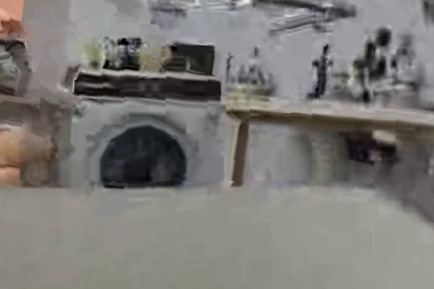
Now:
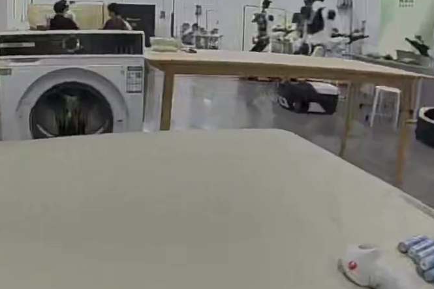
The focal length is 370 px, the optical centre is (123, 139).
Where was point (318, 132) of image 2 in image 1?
[382, 182]
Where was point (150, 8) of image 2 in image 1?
[209, 49]
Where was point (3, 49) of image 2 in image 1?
[79, 88]
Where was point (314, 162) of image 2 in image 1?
[401, 227]
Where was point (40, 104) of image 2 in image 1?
[112, 146]
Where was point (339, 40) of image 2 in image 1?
[400, 87]
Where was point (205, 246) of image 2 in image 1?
out of view
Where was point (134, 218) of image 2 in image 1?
[237, 288]
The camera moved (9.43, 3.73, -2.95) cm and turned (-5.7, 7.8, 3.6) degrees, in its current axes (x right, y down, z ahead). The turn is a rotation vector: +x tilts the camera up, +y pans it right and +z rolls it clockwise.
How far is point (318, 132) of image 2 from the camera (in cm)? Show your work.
In image 1: (382, 182)
Lens distortion: too large to triangulate
Depth ≈ 331.9 cm
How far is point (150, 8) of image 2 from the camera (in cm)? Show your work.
In image 1: (209, 49)
Lens distortion: too large to triangulate
Depth ≈ 735.2 cm
